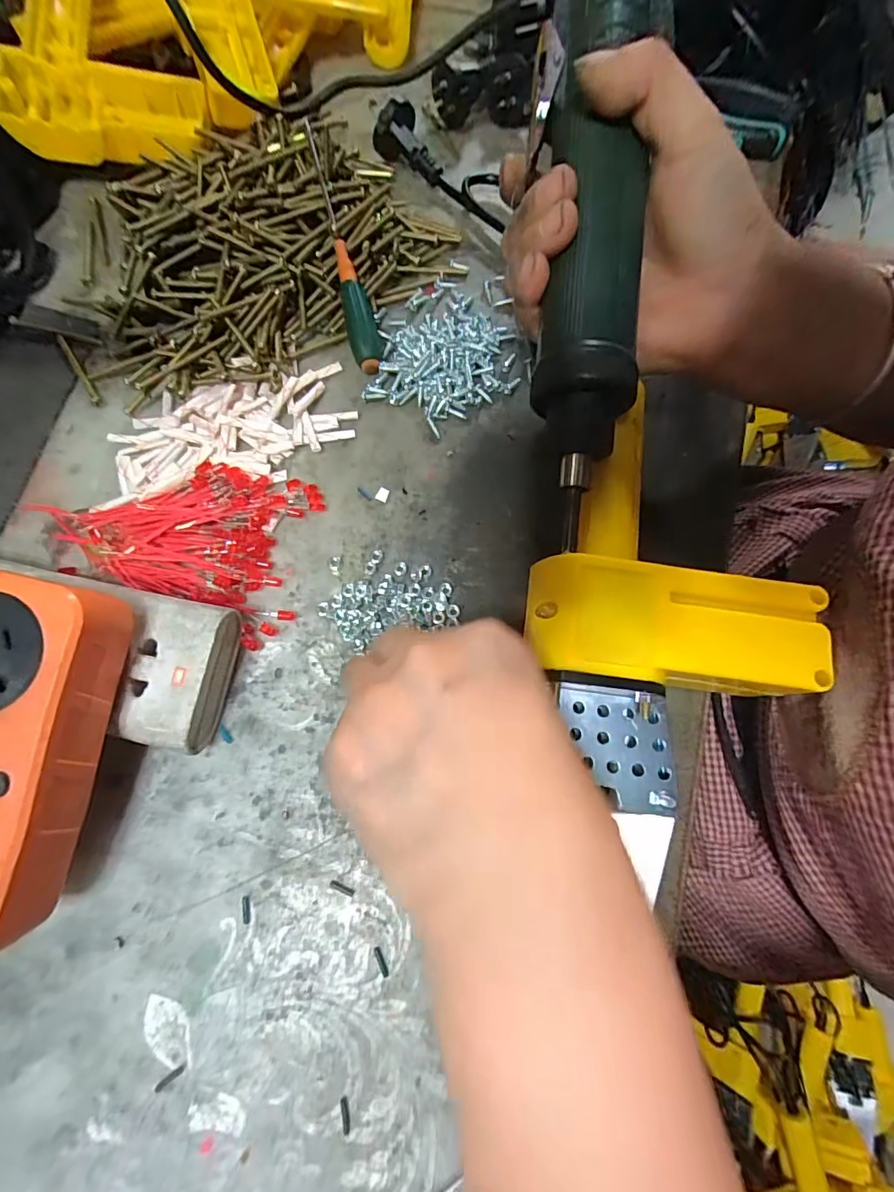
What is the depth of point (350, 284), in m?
0.273
